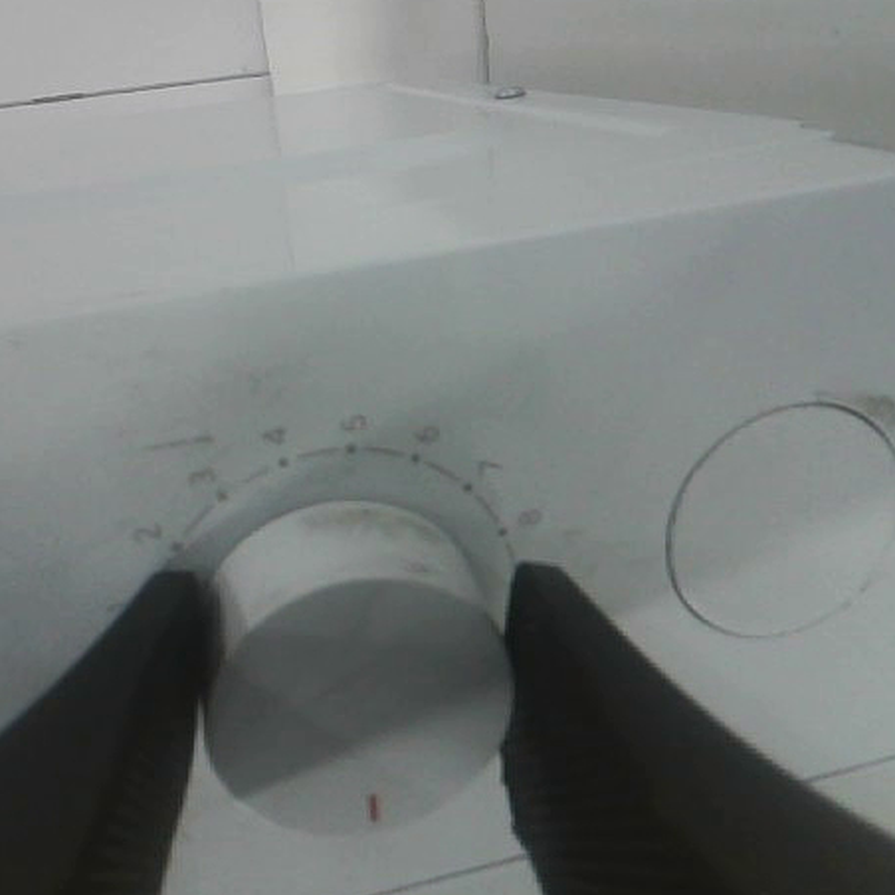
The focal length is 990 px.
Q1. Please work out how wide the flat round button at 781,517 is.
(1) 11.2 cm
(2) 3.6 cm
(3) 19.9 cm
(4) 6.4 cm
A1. 2

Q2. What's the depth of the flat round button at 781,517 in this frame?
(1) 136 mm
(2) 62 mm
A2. 1

